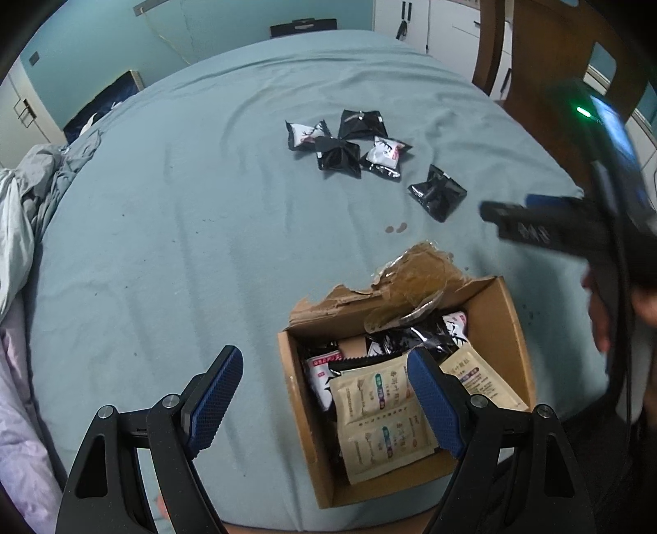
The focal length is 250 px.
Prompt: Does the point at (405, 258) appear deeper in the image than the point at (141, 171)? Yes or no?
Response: No.

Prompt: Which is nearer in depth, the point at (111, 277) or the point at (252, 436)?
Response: The point at (252, 436).

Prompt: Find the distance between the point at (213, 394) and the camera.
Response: 8.1 cm.

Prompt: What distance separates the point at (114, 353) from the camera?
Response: 21.6 cm.

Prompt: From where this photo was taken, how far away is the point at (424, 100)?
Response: 36.1 cm.

